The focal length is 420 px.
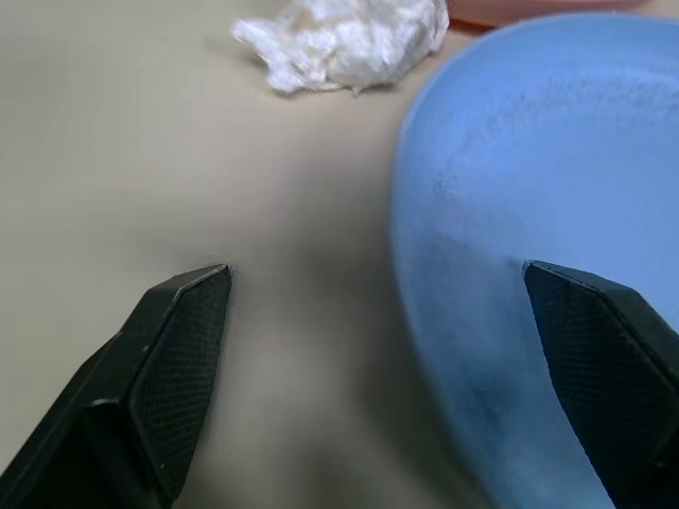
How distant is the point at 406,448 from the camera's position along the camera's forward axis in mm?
91

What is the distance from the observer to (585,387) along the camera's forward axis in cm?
7.6

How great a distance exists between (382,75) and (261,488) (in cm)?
12.7

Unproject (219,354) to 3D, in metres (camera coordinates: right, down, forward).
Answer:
(-0.027, 0.023, 0.094)

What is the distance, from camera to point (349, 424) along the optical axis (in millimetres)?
94

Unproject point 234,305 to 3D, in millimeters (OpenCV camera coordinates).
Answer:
(-26, 14, 105)

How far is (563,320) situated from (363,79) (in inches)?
4.04

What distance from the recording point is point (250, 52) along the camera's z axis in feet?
0.526

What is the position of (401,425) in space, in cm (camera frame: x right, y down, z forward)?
(1.4, 3.9, 9.4)

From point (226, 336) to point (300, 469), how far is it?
0.034 meters

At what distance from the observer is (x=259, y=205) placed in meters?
0.122

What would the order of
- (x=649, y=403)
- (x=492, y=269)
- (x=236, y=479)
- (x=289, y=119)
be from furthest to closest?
(x=289, y=119)
(x=492, y=269)
(x=236, y=479)
(x=649, y=403)

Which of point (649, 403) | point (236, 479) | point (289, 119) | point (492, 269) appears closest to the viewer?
point (649, 403)

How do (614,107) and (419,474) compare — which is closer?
(419,474)

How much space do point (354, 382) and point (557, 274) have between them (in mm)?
51

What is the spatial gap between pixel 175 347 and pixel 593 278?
0.259 feet

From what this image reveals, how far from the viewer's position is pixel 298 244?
0.116 meters

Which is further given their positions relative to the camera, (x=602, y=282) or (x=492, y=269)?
(x=492, y=269)

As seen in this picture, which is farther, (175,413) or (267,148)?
(267,148)

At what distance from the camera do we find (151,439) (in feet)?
0.199

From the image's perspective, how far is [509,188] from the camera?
0.127 m

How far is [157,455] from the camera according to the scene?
6.2 cm

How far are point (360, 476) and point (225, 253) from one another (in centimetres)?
6.3
